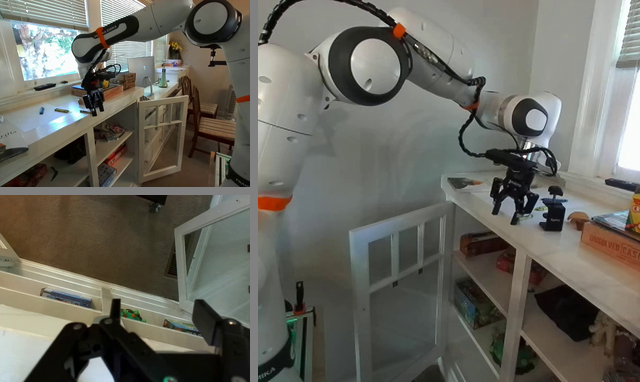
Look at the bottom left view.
Question: I need to know which is nearer the camera, the low shelves at (18, 297) or the carpet at (84, 247).
Answer: the low shelves

Question: Depth estimate for the spot at (190, 258), please. In cm, please.
Answer: 124.8 cm

Question: Am I right that the spot at (110, 209) is closer to the camera than the spot at (219, 229), or not? True or false?
Answer: false

Question: Give an estimate of the distance between the low shelves at (18, 297) and the spot at (246, 272). In cm, please.
Answer: 76.6 cm

Question: From where the camera is, is the spot at (246, 272) the more distant one compared to the spot at (170, 322)? True or false?
Answer: false

Question: In the actual world, the carpet at (84, 247) is how far from the spot at (11, 335) (cm)?
Answer: 108.2 cm

